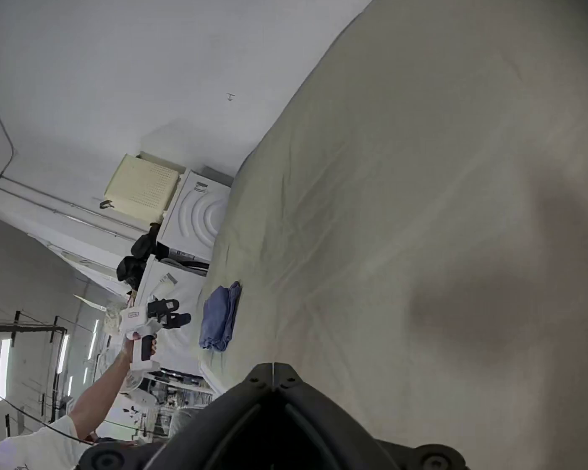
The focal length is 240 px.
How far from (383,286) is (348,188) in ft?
0.501

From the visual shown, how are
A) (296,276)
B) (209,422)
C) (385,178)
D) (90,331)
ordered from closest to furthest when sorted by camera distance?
(209,422)
(385,178)
(296,276)
(90,331)

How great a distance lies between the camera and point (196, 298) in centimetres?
120.1

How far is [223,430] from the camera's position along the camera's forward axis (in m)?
0.053

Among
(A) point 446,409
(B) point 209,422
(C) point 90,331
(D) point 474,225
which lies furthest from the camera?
(C) point 90,331

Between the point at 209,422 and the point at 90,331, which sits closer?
the point at 209,422

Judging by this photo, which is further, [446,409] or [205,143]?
[205,143]

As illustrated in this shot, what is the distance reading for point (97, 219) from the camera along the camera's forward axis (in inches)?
69.28

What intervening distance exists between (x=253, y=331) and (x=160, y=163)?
1.699m

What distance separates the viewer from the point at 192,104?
1.149 m

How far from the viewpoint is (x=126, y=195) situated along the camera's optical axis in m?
1.320

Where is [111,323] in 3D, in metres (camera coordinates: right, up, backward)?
(-1.053, -0.486, -1.039)

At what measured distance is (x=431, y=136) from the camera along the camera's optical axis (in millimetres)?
205

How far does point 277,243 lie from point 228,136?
3.791ft

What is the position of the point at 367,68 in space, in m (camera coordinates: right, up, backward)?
(0.147, 0.325, -0.383)

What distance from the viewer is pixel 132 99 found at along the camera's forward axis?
1.076m

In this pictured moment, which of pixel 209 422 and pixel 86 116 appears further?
pixel 86 116

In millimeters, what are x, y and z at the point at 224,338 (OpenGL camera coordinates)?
(-167, -249, -522)

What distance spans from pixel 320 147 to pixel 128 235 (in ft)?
7.074

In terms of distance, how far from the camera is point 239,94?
3.566ft

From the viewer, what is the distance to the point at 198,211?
4.617ft

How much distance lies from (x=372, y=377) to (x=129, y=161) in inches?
73.18

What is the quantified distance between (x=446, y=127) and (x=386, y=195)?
0.097m
